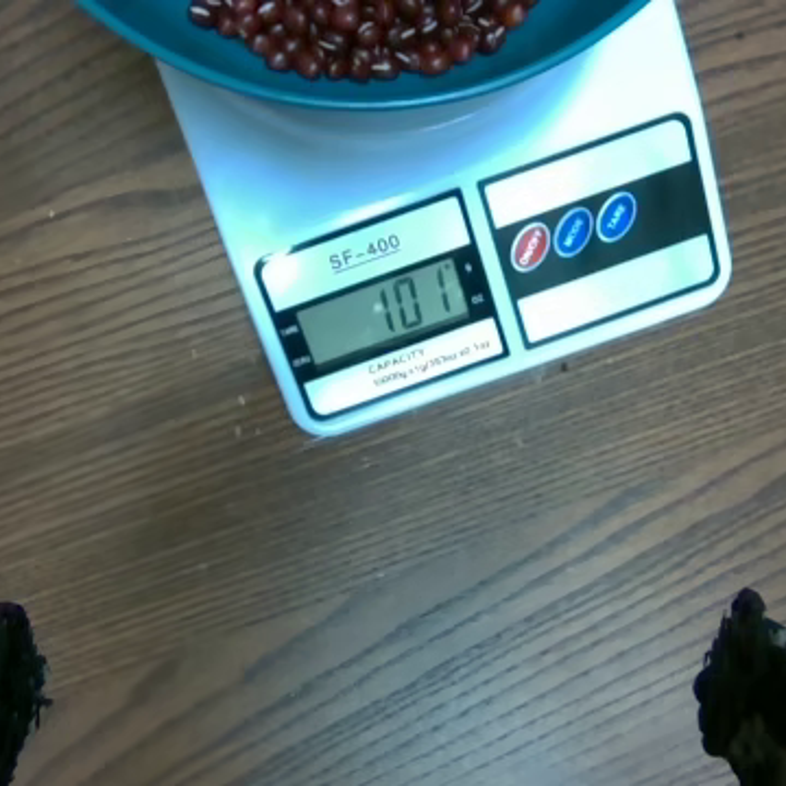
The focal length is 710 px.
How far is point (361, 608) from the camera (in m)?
0.261
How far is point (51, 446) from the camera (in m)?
0.247
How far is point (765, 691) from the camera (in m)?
0.085
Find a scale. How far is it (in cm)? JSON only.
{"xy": [468, 236], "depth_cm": 22.2}
